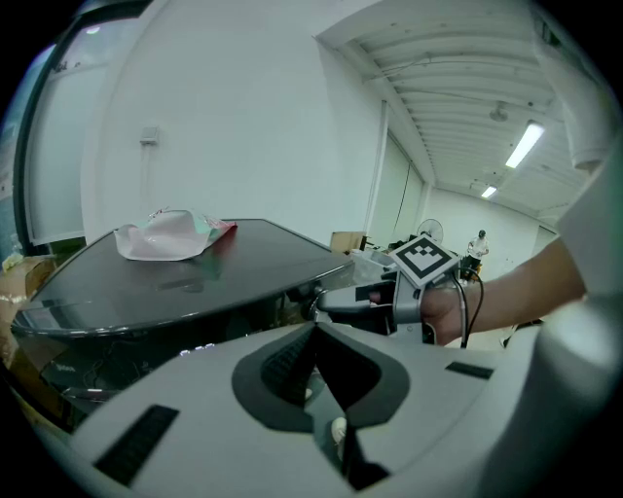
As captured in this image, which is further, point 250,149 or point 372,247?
point 372,247

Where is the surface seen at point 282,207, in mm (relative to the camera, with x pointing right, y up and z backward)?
(-186, 286, -962)

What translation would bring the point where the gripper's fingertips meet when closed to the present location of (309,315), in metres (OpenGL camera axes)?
(-0.010, -0.045, -0.098)

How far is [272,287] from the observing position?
0.168 metres

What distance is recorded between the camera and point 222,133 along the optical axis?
1.876 ft

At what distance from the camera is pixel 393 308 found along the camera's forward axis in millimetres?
132

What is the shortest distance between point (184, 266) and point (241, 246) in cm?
12.2

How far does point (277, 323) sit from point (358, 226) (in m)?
1.663

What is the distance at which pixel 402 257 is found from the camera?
0.165 m

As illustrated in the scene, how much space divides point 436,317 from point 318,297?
0.504ft

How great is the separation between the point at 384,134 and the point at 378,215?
1.214 m

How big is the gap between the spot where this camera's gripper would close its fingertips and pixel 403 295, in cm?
9.4

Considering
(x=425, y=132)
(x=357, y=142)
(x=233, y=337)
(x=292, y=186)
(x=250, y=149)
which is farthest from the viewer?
(x=425, y=132)

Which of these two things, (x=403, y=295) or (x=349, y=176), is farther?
(x=349, y=176)

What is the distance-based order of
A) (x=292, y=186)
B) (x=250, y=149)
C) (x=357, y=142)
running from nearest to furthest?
(x=250, y=149), (x=292, y=186), (x=357, y=142)

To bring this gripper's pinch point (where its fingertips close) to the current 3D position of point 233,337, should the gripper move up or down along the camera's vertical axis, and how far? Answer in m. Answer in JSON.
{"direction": "down", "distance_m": 0.040}

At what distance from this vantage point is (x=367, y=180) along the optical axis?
58.89 inches

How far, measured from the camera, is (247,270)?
0.647 ft

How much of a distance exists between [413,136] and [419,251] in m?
3.137

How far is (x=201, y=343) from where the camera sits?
0.110m

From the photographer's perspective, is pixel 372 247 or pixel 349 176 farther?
pixel 372 247

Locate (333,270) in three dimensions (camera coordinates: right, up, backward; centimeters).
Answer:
(3.7, -3.4, -23.4)

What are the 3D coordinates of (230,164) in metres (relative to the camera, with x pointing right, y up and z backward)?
(-0.428, 0.456, -0.664)

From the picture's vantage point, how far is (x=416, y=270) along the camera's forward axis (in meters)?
0.142

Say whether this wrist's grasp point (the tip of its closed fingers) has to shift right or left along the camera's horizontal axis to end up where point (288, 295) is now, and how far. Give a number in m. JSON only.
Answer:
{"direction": "left", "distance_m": 0.034}

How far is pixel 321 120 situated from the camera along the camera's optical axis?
34.64 inches

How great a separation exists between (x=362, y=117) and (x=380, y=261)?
1582mm
